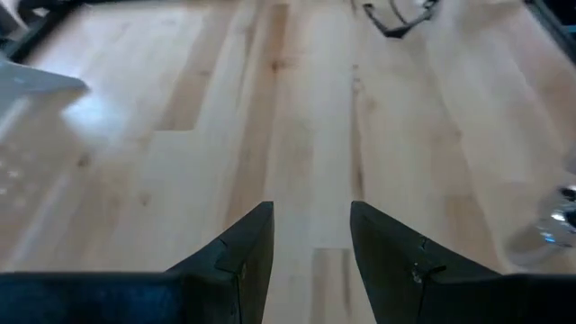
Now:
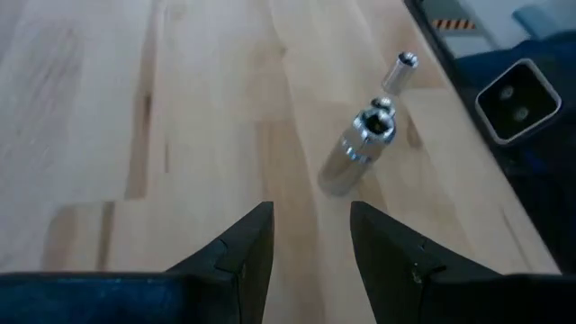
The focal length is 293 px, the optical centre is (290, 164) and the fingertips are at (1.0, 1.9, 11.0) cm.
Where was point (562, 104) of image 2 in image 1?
out of view
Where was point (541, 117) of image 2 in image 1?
out of view
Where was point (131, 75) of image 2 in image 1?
[346, 155]
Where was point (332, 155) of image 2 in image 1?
[523, 232]
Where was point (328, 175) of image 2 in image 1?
[518, 249]
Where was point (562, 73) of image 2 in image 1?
out of view
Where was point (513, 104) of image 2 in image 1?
out of view
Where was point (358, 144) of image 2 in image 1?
[559, 234]
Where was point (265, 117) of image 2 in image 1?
[448, 191]
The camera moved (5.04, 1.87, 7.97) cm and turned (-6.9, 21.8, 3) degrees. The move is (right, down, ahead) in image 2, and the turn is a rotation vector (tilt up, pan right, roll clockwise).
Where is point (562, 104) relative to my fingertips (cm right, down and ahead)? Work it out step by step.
Match in image 1: out of view, so can't triangulate
Depth ≈ 16.6 cm
Right of the camera ≈ 15.7 cm
Down from the camera ≈ -3.4 cm
From the fingertips = (right, down, depth) - fingertips = (15.7, -3.4, 16.6) - (1.0, 1.9, 11.0) = (14.7, -5.3, 5.6) cm
Between the fingers? no
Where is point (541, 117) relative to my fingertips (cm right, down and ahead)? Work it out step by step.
Match in image 1: out of view, so can't triangulate
Depth ≈ 17.6 cm
Right of the camera ≈ 15.3 cm
Down from the camera ≈ -2.9 cm
From the fingertips = (right, down, depth) - fingertips = (15.3, -2.9, 17.6) - (1.0, 1.9, 11.0) = (14.3, -4.8, 6.6) cm
Between the fingers? no
